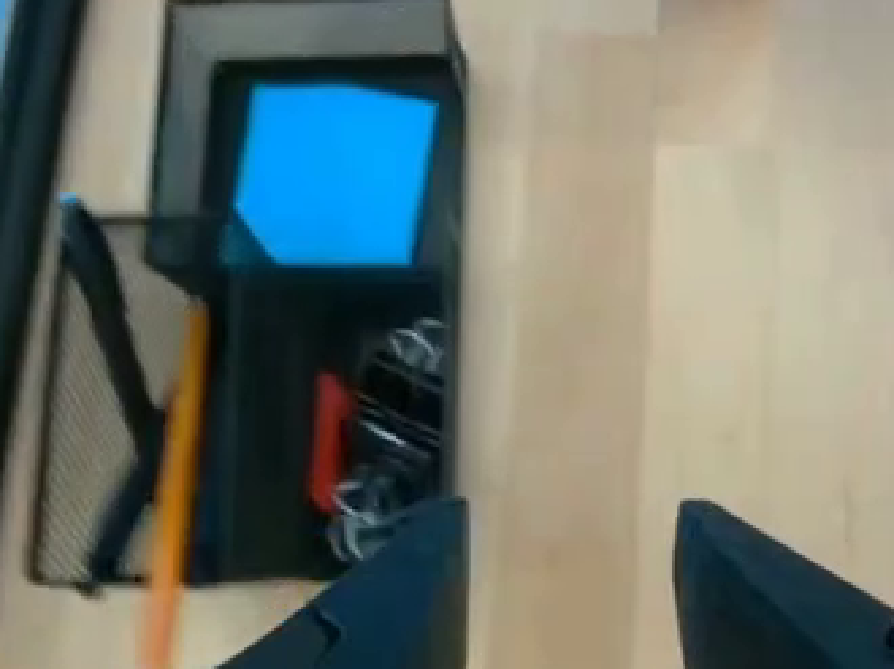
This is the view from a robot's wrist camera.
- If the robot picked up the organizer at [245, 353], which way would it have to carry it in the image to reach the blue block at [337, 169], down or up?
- up
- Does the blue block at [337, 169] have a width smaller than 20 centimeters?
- yes
